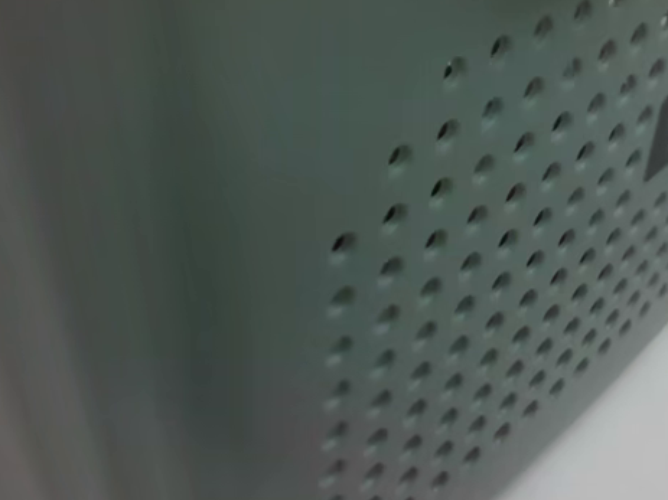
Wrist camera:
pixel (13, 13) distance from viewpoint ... 7.6 cm
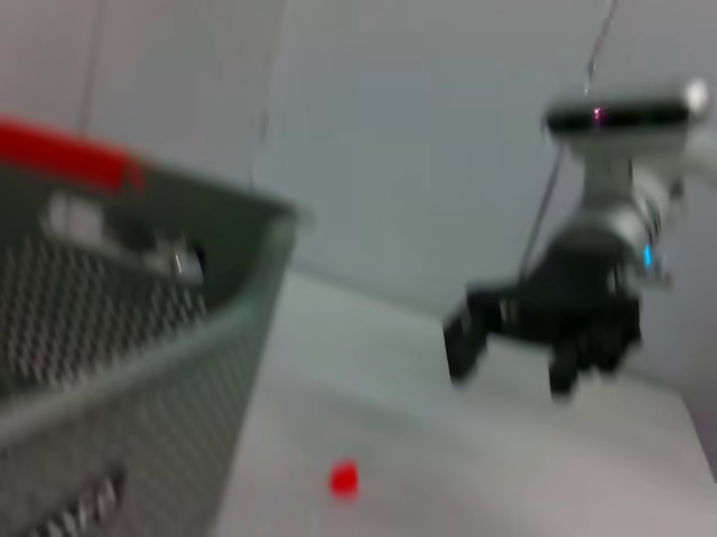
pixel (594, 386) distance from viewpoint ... 77.8 cm
